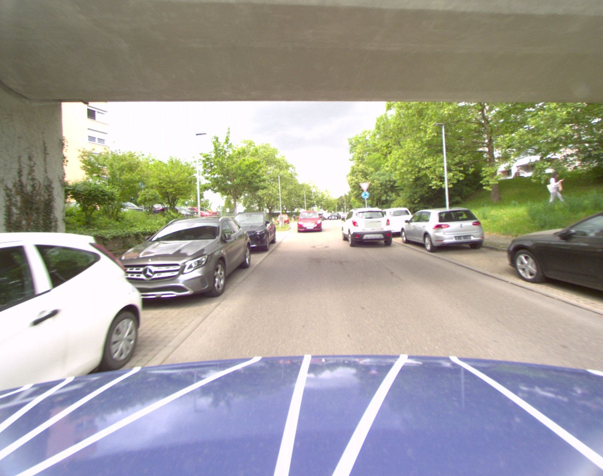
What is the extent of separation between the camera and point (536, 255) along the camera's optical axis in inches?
203

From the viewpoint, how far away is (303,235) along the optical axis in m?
19.9

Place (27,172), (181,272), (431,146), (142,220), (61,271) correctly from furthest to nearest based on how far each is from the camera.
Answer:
1. (431,146)
2. (142,220)
3. (27,172)
4. (181,272)
5. (61,271)

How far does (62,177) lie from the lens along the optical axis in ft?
27.5

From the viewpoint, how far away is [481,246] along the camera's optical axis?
892 cm

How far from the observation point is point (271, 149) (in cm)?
6222

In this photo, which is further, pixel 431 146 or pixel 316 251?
pixel 431 146

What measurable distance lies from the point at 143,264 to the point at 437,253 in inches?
357

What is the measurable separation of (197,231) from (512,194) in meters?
26.8

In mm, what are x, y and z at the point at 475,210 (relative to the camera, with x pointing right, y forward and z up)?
(12128, 19305, 1951)

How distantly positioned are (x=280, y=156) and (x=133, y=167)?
60207 mm

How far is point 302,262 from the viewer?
9471 mm

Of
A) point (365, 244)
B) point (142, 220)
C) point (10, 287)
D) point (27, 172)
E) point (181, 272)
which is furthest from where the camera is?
point (142, 220)

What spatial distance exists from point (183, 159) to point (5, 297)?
17.5 meters

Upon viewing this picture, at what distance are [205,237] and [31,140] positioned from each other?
499 centimetres

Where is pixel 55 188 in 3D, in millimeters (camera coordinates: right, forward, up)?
(-6912, 8110, 1426)

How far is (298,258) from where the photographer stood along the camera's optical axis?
1037 cm

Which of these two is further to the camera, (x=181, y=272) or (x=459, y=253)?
(x=459, y=253)

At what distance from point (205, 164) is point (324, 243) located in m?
17.1

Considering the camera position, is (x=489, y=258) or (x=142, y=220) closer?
(x=489, y=258)

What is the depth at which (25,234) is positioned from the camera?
23.6 ft

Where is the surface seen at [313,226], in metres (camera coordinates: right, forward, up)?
(0.97, 21.08, 0.93)

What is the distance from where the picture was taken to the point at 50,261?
98.5 inches
